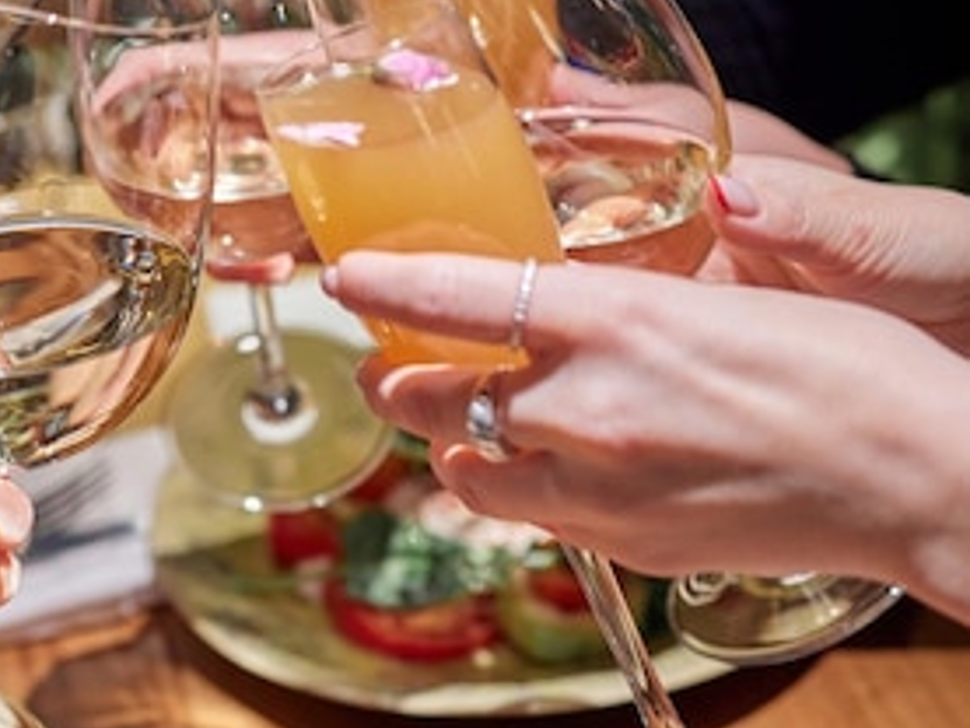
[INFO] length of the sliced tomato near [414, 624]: 2.1 in
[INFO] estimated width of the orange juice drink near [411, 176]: 2.4 in
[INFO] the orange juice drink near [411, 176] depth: 32.1 in
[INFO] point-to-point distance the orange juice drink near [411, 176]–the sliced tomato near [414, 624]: 9.9 in
